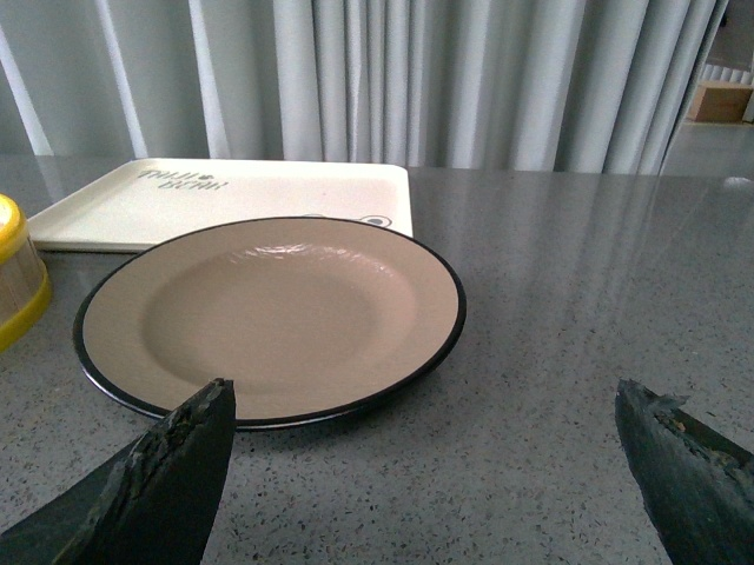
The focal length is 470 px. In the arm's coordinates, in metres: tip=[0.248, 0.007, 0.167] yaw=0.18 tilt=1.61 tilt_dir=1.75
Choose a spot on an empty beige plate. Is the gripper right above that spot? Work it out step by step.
Empty beige plate: at (283, 313)
Going straight down, the gripper lands: below the picture
Error right in the picture ≈ -0.074 m
Error up in the picture ≈ 0.201 m
Picture right, in the arm's axes = (cos(yaw), sin(yaw)) = (cos(0.18), sin(0.18)) = (0.984, 0.179)
Picture up, in the arm's axes = (-sin(yaw), cos(yaw)) = (-0.179, 0.984)
Move = error right × picture right + error up × picture up = -0.074 × (0.984, 0.179) + 0.201 × (-0.179, 0.984) = (-0.109, 0.185) m
New position = tip + move = (0.248, 0.007) + (-0.109, 0.185) = (0.139, 0.192) m
Length of the move = √((-0.109)² + 0.185²) = 0.215 m
Lined up (within 0.02 m)? 0.215 ≥ 0.02, so no
